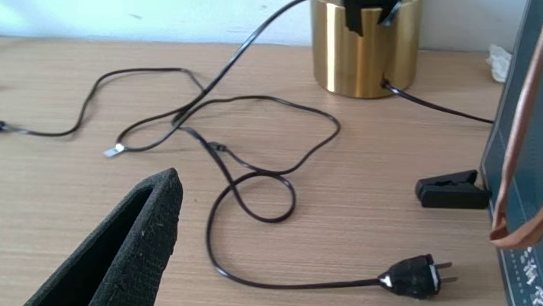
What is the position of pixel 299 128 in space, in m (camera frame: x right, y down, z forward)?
(0.030, -0.024, 0.509)

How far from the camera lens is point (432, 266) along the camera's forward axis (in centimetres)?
33.3

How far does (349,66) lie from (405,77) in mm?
70

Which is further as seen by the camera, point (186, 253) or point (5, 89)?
point (5, 89)

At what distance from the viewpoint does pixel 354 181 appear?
0.443m

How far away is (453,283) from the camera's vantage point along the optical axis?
1.136 ft

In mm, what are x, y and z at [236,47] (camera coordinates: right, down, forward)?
(-40, -130, 641)

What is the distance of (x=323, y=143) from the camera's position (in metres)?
0.486

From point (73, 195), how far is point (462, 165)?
35.4cm

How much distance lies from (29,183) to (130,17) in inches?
10.26

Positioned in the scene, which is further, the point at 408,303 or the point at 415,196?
the point at 415,196

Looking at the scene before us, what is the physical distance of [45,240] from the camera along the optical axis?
42.0 cm

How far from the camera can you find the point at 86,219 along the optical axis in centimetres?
43.4

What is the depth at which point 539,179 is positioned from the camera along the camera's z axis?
0.925 ft

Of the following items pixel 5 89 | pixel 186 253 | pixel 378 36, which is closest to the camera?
pixel 186 253

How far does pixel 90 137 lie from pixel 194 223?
6.69 inches

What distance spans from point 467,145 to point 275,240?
21.7 cm

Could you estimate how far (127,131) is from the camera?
0.524 meters

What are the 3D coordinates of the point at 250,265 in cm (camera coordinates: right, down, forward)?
(-1.5, 8.7, 38.0)

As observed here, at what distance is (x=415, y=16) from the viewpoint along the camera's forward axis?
50.8cm

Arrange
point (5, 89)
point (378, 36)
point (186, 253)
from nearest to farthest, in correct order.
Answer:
point (186, 253) → point (378, 36) → point (5, 89)
